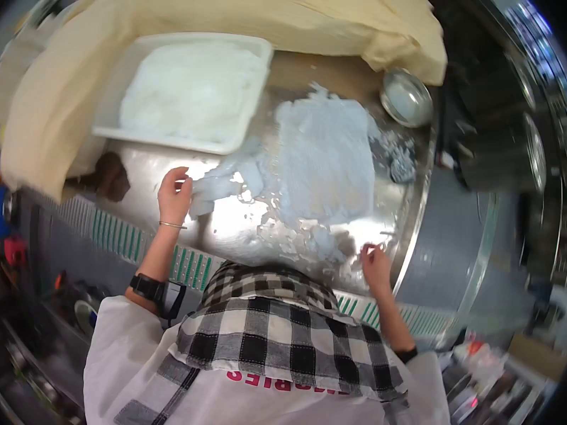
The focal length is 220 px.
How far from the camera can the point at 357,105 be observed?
50.5 centimetres

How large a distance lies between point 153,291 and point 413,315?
5.807 feet

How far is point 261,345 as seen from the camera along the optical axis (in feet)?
0.565

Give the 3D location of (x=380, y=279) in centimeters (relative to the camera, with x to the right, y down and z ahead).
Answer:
(19.0, 12.9, 38.2)

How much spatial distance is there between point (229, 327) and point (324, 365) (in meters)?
0.098

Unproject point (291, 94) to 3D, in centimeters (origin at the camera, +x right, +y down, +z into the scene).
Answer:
(2.5, -31.4, 52.0)

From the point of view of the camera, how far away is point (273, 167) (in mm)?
499

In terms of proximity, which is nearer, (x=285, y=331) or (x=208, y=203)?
(x=285, y=331)

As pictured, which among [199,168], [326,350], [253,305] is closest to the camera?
[326,350]

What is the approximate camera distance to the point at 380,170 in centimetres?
52.4

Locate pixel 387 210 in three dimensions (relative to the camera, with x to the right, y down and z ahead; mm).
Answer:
(275, -6, 532)

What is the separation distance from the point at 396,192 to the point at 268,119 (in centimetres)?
38.0

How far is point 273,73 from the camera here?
508mm

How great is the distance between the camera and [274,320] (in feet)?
0.678

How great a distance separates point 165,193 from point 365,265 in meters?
0.413

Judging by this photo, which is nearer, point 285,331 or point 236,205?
point 285,331

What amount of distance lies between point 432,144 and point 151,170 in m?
0.745

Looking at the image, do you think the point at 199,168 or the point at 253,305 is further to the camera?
the point at 199,168

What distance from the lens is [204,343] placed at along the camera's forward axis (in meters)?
0.165

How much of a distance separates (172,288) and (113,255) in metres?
1.227

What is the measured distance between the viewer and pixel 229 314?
0.666 feet

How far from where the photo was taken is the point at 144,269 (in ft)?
0.986

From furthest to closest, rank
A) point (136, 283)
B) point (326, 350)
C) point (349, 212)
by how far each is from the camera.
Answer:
point (349, 212) → point (136, 283) → point (326, 350)
